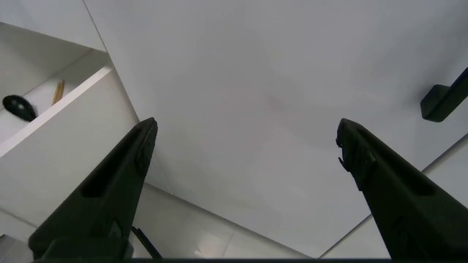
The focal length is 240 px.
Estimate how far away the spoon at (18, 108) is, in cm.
49.3
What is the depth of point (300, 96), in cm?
23.3
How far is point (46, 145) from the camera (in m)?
0.306
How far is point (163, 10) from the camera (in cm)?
23.0
